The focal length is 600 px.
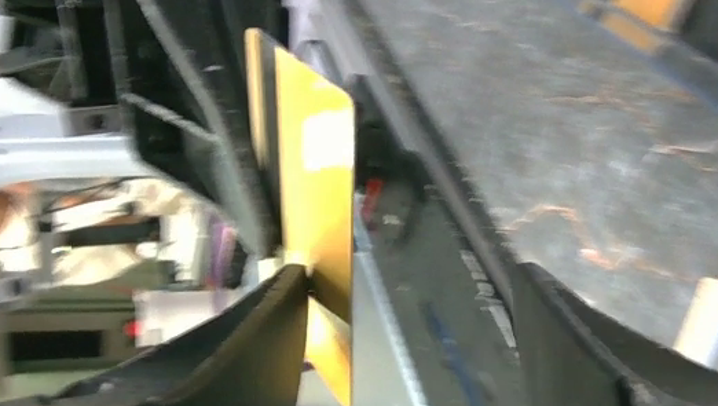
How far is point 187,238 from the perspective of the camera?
148.8 centimetres

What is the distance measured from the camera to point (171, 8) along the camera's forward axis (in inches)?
6.81

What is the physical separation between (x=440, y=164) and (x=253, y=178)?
0.972 ft

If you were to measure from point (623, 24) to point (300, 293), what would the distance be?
0.761 ft

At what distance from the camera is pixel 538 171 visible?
33.5cm

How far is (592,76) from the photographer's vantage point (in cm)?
29.8

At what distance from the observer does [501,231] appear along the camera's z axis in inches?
14.35

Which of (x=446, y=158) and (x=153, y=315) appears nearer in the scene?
(x=446, y=158)

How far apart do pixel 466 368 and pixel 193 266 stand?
47.68 inches

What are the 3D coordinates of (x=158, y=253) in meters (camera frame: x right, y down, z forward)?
(-0.486, 0.126, 1.511)

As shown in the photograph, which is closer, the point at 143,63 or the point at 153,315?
the point at 143,63

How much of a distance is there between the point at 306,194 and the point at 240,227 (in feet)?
0.134

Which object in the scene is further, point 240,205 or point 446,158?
point 446,158

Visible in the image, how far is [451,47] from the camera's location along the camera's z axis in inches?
17.32

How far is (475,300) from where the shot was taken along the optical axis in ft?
1.257

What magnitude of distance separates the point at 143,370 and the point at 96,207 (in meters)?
1.477

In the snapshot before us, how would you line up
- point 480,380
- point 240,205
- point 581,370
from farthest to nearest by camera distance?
point 480,380
point 240,205
point 581,370

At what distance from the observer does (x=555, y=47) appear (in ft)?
1.078

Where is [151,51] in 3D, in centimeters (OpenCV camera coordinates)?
(-6.6, -4.9, 19.8)

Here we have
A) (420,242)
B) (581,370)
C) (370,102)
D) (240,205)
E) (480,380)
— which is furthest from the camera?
(370,102)

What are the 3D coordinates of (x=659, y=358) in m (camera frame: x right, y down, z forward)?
(0.043, 0.023, 0.082)

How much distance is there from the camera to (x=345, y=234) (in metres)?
0.125

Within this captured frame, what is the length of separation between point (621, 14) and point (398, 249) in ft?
0.866
